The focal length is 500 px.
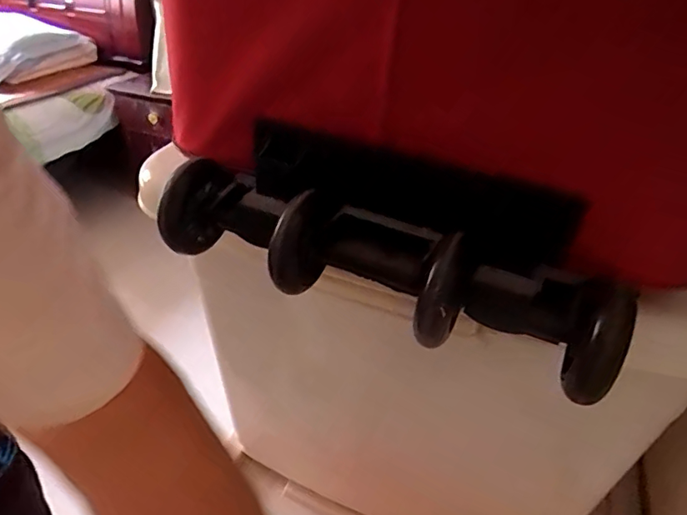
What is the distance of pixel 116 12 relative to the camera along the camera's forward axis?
2158 millimetres

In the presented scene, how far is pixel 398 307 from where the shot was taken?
345 millimetres

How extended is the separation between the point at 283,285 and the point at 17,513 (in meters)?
0.497

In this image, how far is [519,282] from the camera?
27.2 cm

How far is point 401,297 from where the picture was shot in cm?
34.0

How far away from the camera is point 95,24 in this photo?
218.3cm

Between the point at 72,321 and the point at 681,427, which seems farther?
the point at 681,427

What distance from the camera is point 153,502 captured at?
9.70 inches

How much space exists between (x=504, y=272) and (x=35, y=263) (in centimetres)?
22.8

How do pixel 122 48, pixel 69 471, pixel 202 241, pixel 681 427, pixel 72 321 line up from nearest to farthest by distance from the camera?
pixel 72 321
pixel 69 471
pixel 202 241
pixel 681 427
pixel 122 48

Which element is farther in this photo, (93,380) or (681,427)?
(681,427)

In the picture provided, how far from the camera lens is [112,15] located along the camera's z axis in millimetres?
2155

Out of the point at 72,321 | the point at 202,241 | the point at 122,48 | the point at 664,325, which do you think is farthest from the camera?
the point at 122,48

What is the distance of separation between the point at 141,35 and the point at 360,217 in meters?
2.253

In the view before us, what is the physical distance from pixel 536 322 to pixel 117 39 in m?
2.403

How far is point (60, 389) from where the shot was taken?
0.203 meters

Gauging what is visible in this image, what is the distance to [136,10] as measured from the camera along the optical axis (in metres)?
2.149

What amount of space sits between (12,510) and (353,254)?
53.3 cm

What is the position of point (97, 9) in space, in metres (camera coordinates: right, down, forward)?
(-1.074, -1.085, 2.180)

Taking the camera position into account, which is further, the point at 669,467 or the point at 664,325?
the point at 669,467

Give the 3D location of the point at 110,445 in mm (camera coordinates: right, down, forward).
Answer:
(-111, 89, 237)

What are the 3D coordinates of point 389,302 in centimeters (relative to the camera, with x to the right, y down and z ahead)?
(3.2, 3.2, 34.7)

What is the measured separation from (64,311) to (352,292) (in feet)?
0.629
